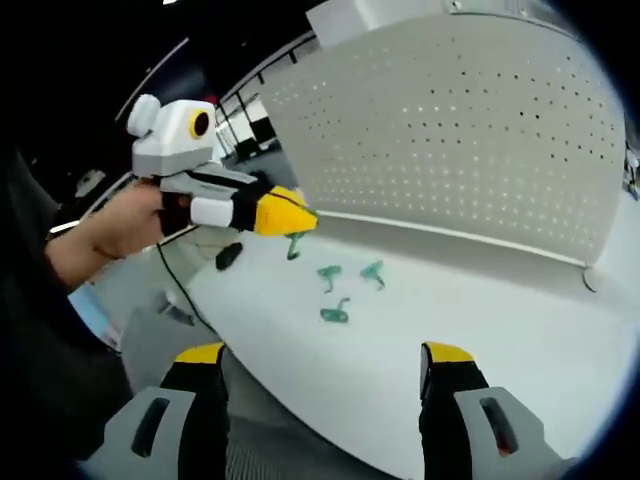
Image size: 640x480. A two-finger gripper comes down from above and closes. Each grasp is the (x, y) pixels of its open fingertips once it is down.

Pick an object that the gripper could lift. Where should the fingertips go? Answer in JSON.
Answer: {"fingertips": [[331, 327], [338, 307]]}

